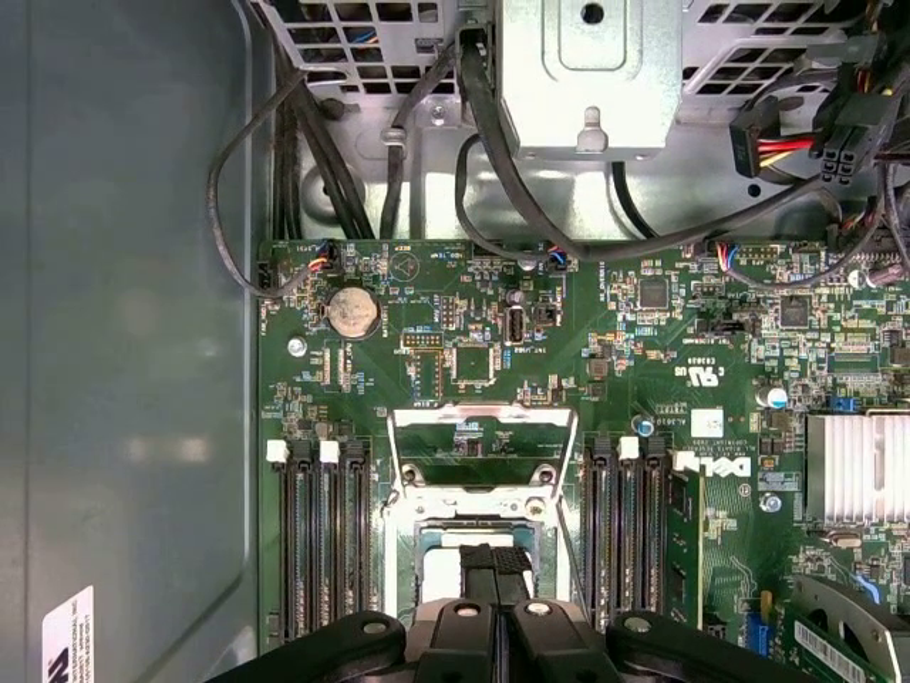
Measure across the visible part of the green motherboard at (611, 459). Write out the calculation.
True size ≈ 22.0 cm
Edges: (262, 453), (808, 463)
Size in pixels = √((808 - 262)² + (463 - 453)²) = 546 px
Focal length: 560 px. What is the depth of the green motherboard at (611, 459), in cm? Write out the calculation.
Depth = focal length × true size / size in pixels = 560 × 22.0 / 546 = 22.6 cm
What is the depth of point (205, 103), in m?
0.189
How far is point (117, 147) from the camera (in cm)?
14.1
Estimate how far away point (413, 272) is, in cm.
23.1
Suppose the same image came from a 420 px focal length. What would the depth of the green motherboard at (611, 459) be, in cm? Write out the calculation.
Depth = focal length × true size / size in pixels = 420 × 22.0 / 546 = 16.9 cm
